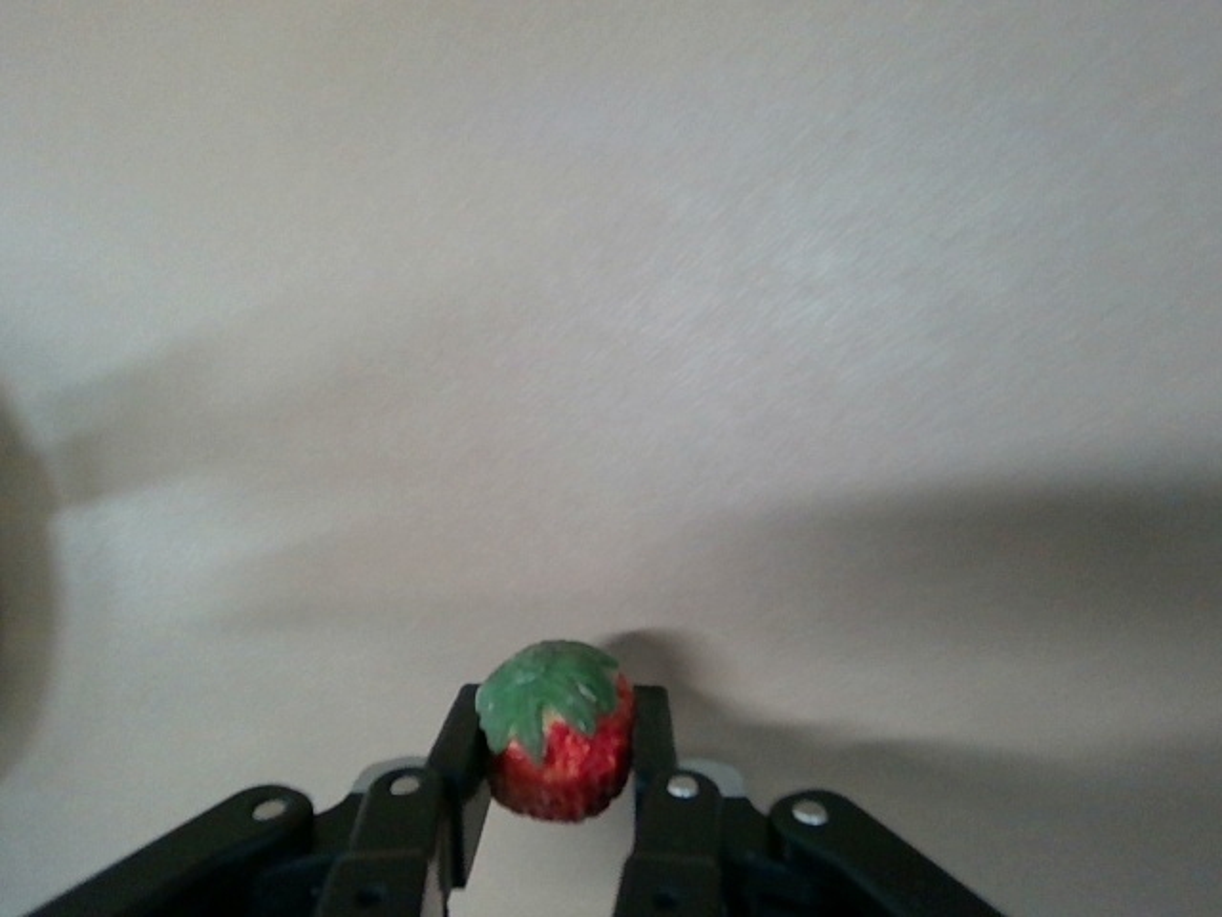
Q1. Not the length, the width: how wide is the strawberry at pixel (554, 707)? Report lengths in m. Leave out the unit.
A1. 0.026

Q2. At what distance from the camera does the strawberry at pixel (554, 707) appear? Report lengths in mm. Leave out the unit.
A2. 125

